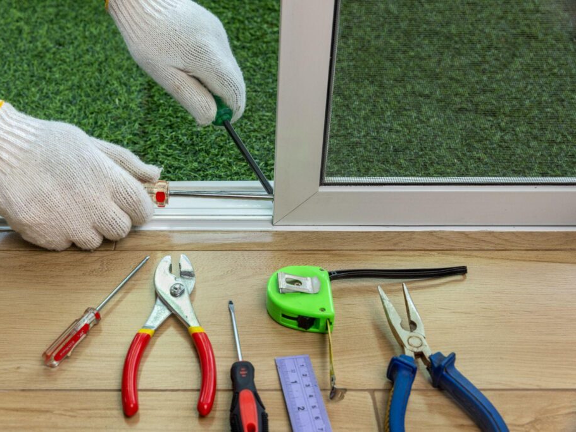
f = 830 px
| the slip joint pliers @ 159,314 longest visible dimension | 5.9 inches |
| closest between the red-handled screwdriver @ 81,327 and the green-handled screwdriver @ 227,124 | The red-handled screwdriver |
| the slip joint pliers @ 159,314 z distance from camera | 29.7 inches |
